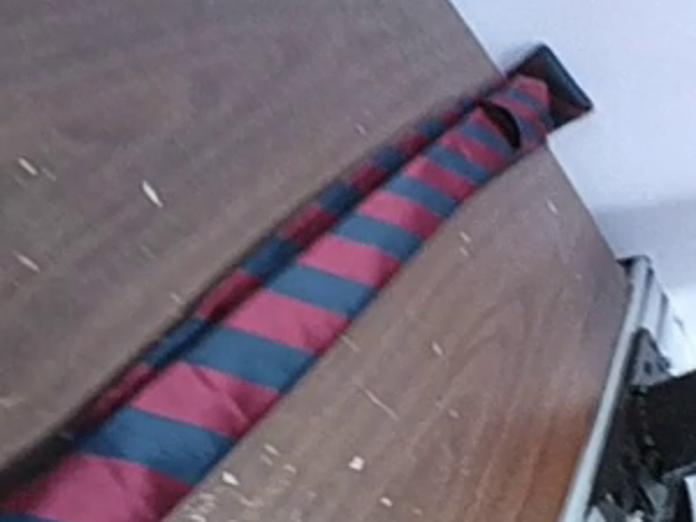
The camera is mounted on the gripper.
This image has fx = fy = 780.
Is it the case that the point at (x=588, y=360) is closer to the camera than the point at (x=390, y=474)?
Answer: Nope.
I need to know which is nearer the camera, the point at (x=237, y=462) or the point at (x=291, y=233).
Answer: The point at (x=237, y=462).
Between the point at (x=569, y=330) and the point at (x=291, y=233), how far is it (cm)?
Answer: 24.0 cm.
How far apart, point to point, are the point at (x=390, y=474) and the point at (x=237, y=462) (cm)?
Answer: 7.7 cm.
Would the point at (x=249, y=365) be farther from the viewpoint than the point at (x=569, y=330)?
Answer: Nope.
